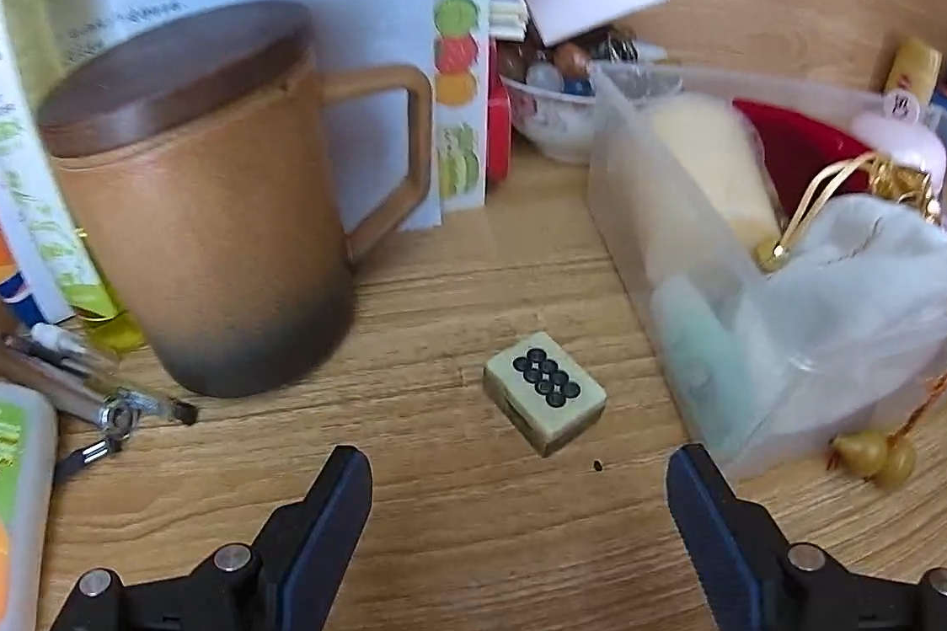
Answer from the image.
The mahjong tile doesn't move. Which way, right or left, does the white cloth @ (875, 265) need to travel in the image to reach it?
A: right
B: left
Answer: B
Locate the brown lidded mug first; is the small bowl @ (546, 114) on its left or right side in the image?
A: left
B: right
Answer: B
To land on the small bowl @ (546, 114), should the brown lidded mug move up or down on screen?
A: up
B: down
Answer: A
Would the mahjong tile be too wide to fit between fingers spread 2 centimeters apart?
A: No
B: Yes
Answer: B
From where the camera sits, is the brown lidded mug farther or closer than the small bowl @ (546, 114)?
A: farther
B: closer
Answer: B
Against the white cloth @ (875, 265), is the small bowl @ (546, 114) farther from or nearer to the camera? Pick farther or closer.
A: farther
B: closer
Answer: A
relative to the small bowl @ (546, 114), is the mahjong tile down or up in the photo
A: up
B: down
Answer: B
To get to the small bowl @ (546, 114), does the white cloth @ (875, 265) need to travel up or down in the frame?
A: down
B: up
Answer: B
